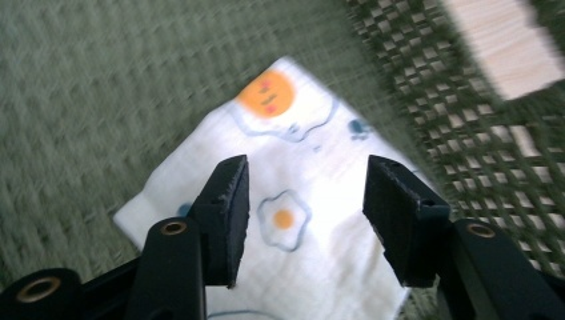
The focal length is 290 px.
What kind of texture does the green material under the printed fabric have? A woven, knitted-looking texture
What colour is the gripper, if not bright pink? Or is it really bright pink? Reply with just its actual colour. Black
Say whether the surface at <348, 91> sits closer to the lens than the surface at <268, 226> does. No
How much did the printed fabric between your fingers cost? I can't tell from the photo
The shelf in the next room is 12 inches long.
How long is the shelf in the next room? 12 inches
